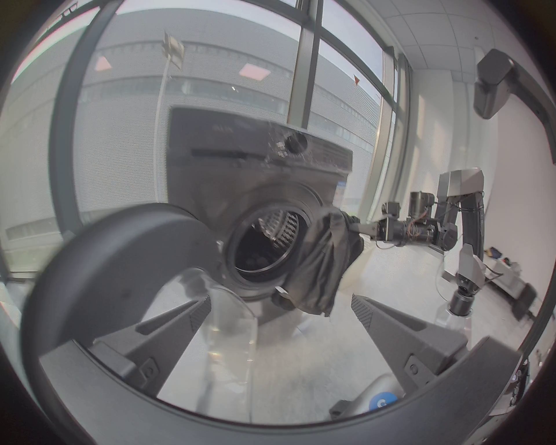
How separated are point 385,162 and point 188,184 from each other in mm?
2351

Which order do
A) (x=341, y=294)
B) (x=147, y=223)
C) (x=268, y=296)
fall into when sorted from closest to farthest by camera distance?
(x=147, y=223), (x=268, y=296), (x=341, y=294)

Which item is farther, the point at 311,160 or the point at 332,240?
the point at 311,160

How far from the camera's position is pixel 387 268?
1.237m

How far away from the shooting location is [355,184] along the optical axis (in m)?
1.794

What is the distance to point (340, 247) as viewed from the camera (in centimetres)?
28.9

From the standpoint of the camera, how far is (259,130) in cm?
30.1

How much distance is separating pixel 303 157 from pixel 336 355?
83.5 cm

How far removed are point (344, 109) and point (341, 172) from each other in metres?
1.238

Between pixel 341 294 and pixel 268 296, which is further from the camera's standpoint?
pixel 341 294

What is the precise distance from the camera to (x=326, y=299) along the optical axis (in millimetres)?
296

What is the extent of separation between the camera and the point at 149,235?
99 millimetres

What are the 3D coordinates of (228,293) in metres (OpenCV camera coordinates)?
(-0.083, 0.119, 0.228)

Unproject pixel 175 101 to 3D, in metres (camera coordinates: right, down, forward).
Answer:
(-0.557, -0.653, 0.571)

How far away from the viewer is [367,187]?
1.903 meters

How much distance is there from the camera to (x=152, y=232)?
0.104 meters

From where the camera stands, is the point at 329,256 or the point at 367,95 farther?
the point at 367,95

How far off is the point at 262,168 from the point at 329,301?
33.8 centimetres

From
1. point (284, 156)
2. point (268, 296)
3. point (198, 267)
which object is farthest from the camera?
point (268, 296)

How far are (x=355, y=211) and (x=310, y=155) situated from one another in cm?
188.5

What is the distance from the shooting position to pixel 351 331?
65.2cm

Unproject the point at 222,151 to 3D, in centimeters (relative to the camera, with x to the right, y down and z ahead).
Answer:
(-11.2, -14.1, 27.3)

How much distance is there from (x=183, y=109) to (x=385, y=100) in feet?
8.284
